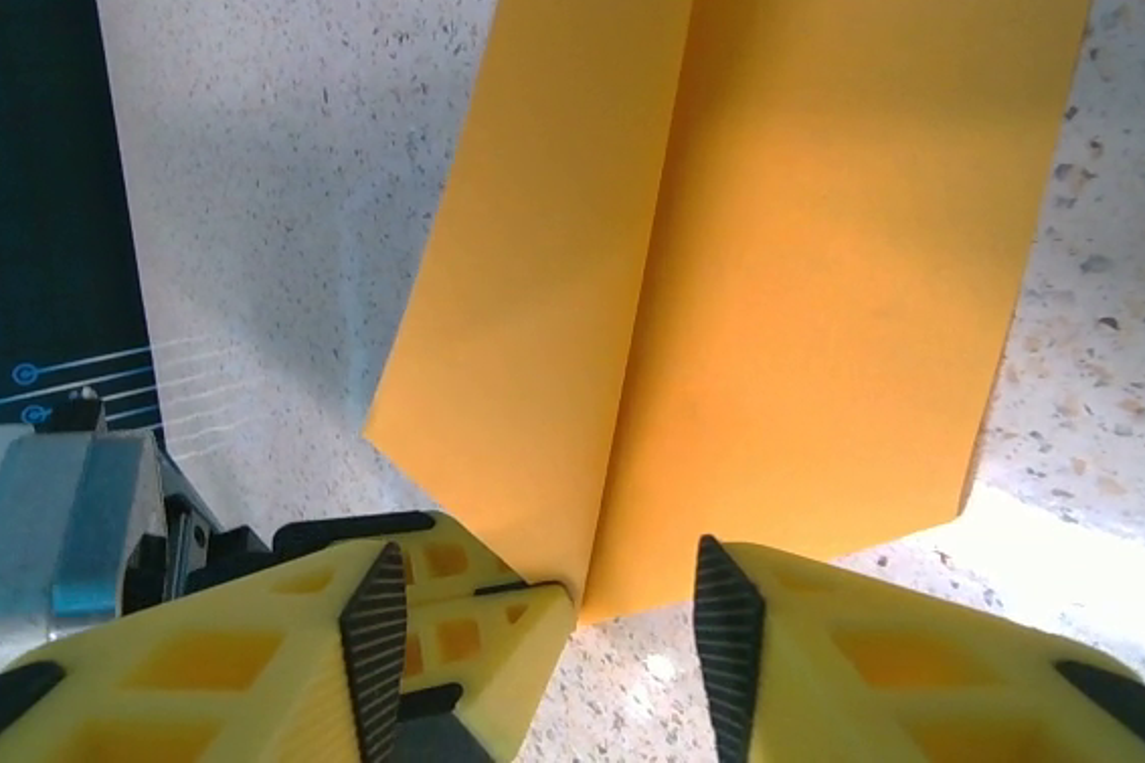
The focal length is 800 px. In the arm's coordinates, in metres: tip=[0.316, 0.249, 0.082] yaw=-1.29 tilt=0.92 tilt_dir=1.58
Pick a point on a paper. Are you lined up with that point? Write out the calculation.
Paper: pixel (881, 39)
Where the gripper would land if lowered straight down: (879, 420)
Gap right in the picture ≈ -0.005 m
Gap up in the picture ≈ 0.063 m
Picture right, in the arm's axes = (cos(yaw), sin(yaw)) = (cos(-1.29), sin(-1.29)) = (0.277, -0.961)
Picture up, in the arm's axes = (-sin(yaw), cos(yaw)) = (0.961, 0.277)
Move = gap right × picture right + gap up × picture up = -0.005 × (0.277, -0.961) + 0.063 × (0.961, 0.277) = (0.059, 0.022) m
New position = tip + move = (0.316, 0.249) + (0.059, 0.022) = (0.375, 0.271) m
Length of the move = √(0.059² + 0.022²) = 0.063 m
Lined up (within 0.02 m)? 0.063 ≥ 0.02, so no
